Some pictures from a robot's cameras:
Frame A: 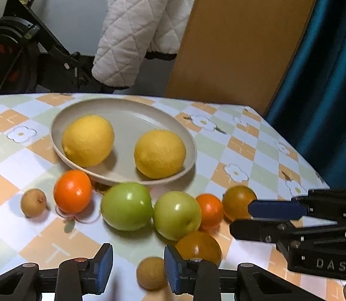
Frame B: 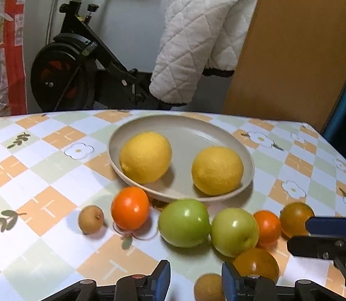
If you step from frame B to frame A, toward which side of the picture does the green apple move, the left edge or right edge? left edge
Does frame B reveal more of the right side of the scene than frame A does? no
